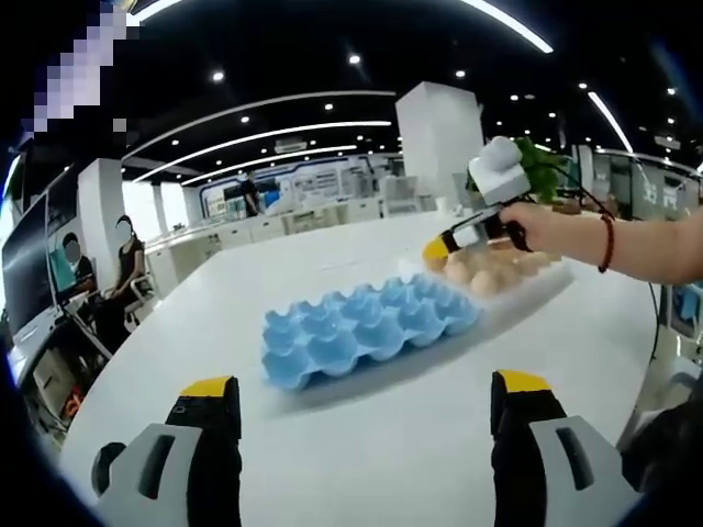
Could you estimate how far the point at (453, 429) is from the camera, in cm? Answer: 13.8 centimeters
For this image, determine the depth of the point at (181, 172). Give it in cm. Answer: 481.9 centimeters
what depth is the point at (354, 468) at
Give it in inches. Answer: 4.7 inches
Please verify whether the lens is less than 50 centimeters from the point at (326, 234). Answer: No
